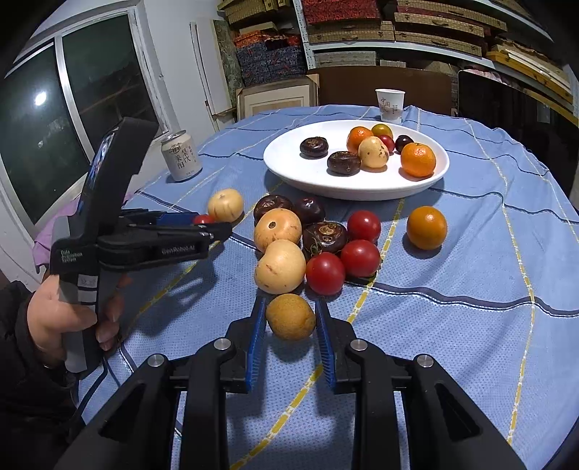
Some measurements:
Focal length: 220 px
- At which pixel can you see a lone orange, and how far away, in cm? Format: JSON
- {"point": [426, 228], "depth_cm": 15.5}
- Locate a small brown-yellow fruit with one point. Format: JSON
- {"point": [290, 316]}
